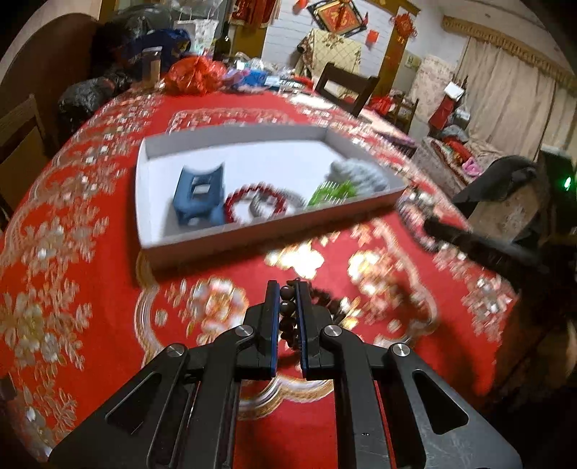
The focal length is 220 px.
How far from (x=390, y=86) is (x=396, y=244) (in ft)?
12.107

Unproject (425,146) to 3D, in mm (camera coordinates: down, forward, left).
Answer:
(-1142, 2237, -1763)

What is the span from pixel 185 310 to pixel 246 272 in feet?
0.198

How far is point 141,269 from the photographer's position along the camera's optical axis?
0.163 m

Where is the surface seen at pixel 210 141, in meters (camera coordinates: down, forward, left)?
(-0.148, 0.308, 0.116)

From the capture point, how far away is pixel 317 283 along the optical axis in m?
0.191

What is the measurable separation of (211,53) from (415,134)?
324.3 centimetres

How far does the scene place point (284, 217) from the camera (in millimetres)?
191

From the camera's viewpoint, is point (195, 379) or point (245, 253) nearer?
point (195, 379)

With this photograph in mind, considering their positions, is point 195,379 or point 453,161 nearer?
point 195,379

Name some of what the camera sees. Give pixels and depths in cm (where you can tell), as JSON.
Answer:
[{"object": "dark wooden bead bracelet", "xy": [289, 307]}, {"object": "white tray", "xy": [253, 235], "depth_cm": 19.1}]

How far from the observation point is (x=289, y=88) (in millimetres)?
788

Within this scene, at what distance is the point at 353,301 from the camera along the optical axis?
0.184 meters

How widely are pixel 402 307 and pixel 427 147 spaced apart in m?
2.867

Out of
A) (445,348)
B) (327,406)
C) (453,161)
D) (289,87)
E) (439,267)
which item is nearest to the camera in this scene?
(327,406)

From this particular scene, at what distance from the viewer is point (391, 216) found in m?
0.287

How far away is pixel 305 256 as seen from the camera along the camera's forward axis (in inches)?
8.22

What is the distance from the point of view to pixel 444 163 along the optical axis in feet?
6.640
